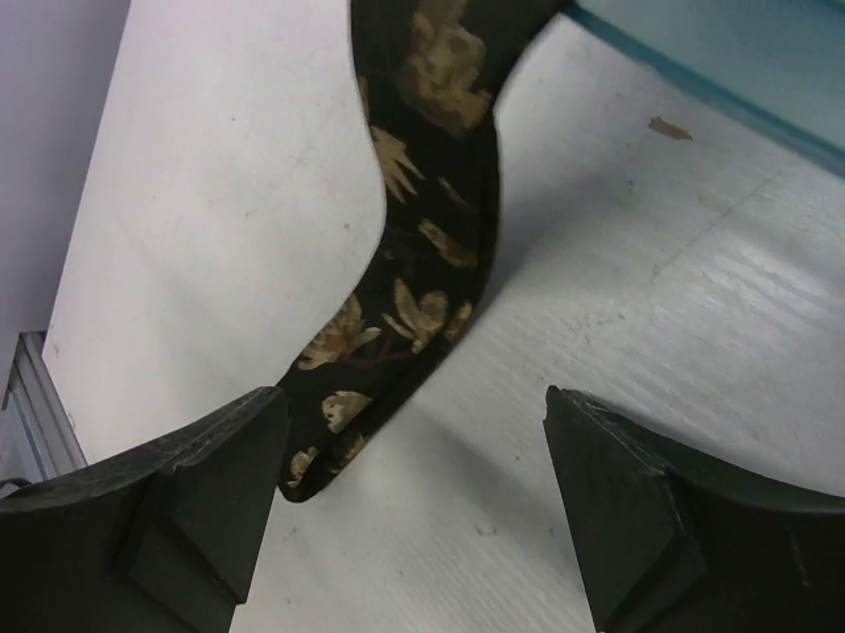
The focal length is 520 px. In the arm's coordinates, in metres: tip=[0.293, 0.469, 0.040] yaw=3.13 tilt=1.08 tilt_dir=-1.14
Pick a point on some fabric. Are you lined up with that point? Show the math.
Fabric: pixel (436, 60)
Where the gripper would land if it went straight down: (468, 375)
Error right in the picture ≈ 0.034 m (measured parallel to the ground, though from here the point appears left of the landing spot)
Error up in the picture ≈ 0.067 m
Picture right, in the arm's axes = (cos(yaw), sin(yaw)) = (cos(3.13), sin(3.13)) = (-1.000, 0.012)
Picture up, in the arm's axes = (-sin(yaw), cos(yaw)) = (-0.012, -1.000)
Move = error right * picture right + error up * picture up = 0.034 * (-1.000, 0.012) + 0.067 * (-0.012, -1.000) = (-0.035, -0.067) m
Goal = tip + move = (0.293, 0.469) + (-0.035, -0.067) = (0.258, 0.402) m
Length of the move = sqrt((-0.035)^2 + (-0.067)^2) = 0.076 m
Lined up (within 0.02 m)? 0.076 >= 0.02, so no
